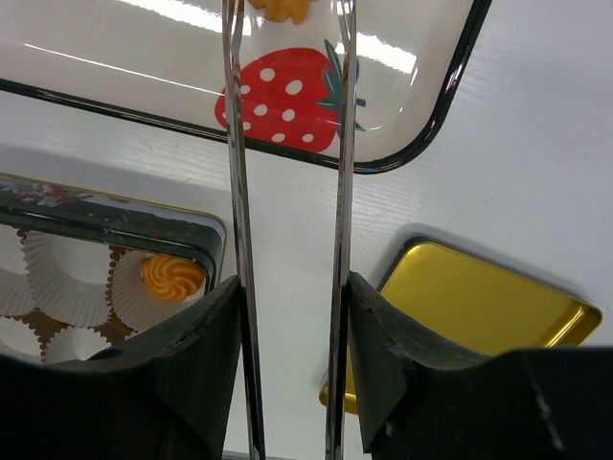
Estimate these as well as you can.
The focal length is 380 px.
Relative to the gripper, the gold tin at pixel (x=492, y=310) is on the right.
To be in the horizontal centre of the wrist-camera image, the white paper cup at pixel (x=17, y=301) would need to be nudged to the right.
